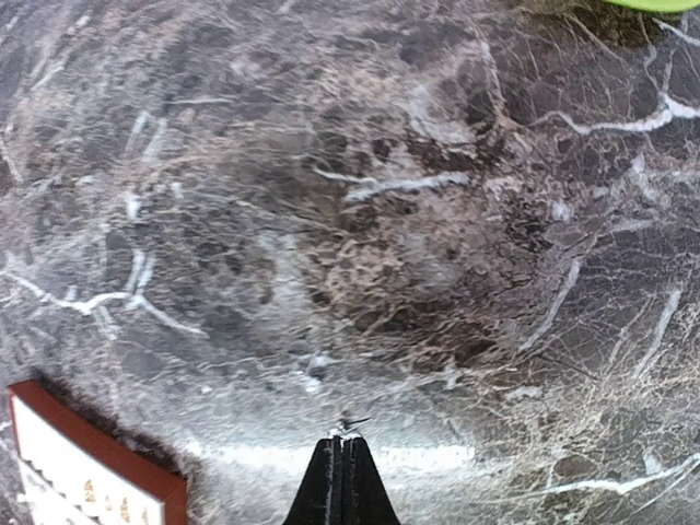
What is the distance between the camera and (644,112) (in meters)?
0.114

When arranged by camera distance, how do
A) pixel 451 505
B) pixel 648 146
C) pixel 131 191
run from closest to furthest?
pixel 648 146 < pixel 451 505 < pixel 131 191

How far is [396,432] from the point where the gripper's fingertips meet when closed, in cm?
5.7

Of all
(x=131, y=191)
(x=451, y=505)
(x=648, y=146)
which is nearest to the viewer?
(x=648, y=146)

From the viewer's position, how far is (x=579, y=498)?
12.3 cm

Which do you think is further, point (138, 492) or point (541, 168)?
point (138, 492)

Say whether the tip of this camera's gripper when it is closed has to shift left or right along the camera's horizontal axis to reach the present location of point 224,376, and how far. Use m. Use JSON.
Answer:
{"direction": "left", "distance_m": 0.053}

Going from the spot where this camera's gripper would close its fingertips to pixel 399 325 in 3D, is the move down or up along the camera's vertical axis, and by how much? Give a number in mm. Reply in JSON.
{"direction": "up", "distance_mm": 28}

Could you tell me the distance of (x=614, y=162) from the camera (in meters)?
0.119

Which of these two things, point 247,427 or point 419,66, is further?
point 247,427

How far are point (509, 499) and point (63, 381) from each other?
264 millimetres

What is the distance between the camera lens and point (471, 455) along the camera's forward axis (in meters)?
0.136

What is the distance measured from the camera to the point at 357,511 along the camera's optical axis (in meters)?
0.060

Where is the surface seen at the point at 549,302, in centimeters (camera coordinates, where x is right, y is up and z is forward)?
(8.0, -1.5, 12.8)

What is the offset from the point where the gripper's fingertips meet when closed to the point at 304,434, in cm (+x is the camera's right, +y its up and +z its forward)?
(-1.6, -2.3, 5.9)

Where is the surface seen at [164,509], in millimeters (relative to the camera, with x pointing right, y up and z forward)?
(-90, -126, 149)

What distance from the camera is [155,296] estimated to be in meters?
0.169

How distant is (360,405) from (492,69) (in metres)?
0.148

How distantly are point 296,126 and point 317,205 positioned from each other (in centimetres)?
3.5

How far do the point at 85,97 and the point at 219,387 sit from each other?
0.631 feet

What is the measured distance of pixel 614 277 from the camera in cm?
12.1

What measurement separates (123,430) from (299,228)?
160 mm

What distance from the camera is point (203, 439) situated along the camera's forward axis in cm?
16.5

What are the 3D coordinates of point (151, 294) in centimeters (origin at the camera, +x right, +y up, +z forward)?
(-9.3, -1.6, 16.9)

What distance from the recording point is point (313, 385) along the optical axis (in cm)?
14.9

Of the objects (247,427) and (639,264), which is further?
(247,427)

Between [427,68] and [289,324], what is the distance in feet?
0.393
